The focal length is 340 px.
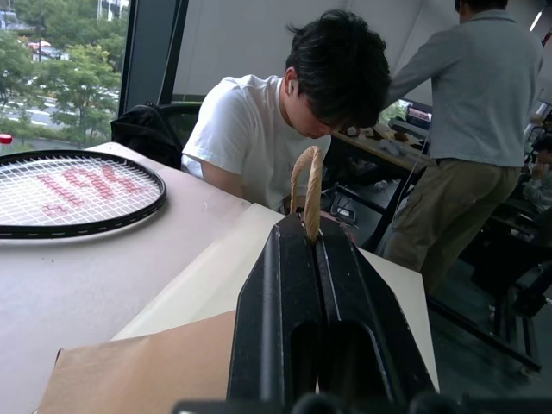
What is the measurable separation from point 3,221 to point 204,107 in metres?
0.476

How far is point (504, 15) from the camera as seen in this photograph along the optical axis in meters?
1.045

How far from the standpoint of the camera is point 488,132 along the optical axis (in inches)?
43.69

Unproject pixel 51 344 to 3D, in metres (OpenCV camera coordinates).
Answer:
(-0.216, 0.130, 0.322)

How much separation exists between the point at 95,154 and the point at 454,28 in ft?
3.618

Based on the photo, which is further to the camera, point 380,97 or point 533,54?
point 533,54

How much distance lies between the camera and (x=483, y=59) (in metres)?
1.048

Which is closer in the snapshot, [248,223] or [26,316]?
[26,316]

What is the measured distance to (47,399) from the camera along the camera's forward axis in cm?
26.8

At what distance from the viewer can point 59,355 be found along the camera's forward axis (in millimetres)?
306

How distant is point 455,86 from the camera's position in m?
1.105

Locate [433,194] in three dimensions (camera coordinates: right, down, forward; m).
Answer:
(0.560, -0.050, 1.216)

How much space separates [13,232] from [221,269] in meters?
0.259

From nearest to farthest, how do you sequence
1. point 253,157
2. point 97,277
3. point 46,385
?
1. point 46,385
2. point 97,277
3. point 253,157

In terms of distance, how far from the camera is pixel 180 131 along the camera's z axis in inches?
37.60

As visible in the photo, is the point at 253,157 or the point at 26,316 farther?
the point at 253,157

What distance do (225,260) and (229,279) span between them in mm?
44

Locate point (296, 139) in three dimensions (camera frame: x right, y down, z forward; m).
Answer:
(0.047, -0.169, 0.835)

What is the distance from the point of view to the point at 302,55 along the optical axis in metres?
0.615

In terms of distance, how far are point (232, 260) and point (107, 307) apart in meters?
0.193

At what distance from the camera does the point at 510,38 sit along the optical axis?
3.408ft

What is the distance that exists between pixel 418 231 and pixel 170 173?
36.99 inches

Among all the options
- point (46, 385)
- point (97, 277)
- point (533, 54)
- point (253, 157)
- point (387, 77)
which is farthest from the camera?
point (533, 54)
